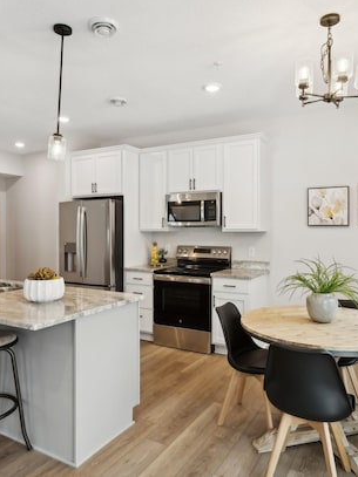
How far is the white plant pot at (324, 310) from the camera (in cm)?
233.4
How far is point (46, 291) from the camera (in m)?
2.377
